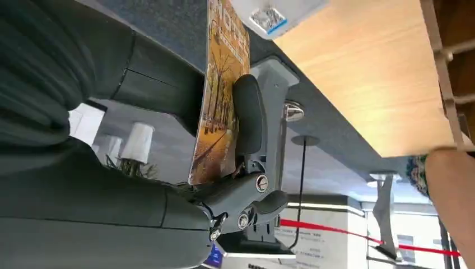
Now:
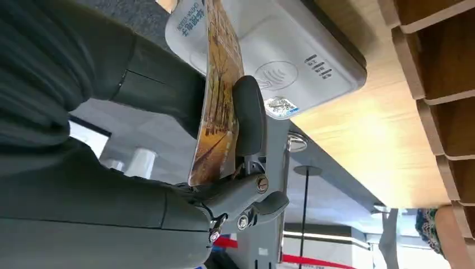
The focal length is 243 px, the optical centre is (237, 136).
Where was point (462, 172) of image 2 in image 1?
[446, 24]
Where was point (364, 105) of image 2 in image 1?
[356, 24]
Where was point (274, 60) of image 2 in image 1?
out of view
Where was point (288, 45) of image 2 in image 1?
out of view
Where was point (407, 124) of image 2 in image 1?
[400, 46]
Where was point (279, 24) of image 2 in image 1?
out of view
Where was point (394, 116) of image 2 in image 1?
[387, 38]
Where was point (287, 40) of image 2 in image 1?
out of view
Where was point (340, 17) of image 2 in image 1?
out of view
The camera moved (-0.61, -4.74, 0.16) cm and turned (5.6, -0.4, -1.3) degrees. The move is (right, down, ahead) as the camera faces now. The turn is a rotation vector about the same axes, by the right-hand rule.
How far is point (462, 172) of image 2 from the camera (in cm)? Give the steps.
Same point in image 1: (446, 24)
Lens distortion: small
Corrected for the turn = (446, 24) rotated by (-5.6, 0.4, 1.3) degrees = (443, 56)
Shift in y = 56 - 172 = -116 px
Pixels from centre = 56 - 136 = -80 px
Depth = (focal length × move down - pixels from centre × move ahead) / shift = (243 × (-4.74) - (-80) × 0.16) / (-116) = (-1151.82 - (-12.8)) / (-116) = -1139.02 / (-116) = 9.8 cm
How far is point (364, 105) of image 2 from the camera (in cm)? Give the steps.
Same point in image 1: (356, 24)
Lens distortion: small
Corrected for the turn = (356, 24) rotated by (-5.6, 0.4, 1.3) degrees = (356, 54)
Shift in y = 54 - 105 = -51 px
Pixels from centre = 54 - 136 = -82 px
Depth = (focal length × move down - pixels from centre × move ahead) / shift = (243 × (-4.74) - (-82) × 0.16) / (-51) = (-1151.82 - (-13.12)) / (-51) = -1138.7 / (-51) = 22.3 cm
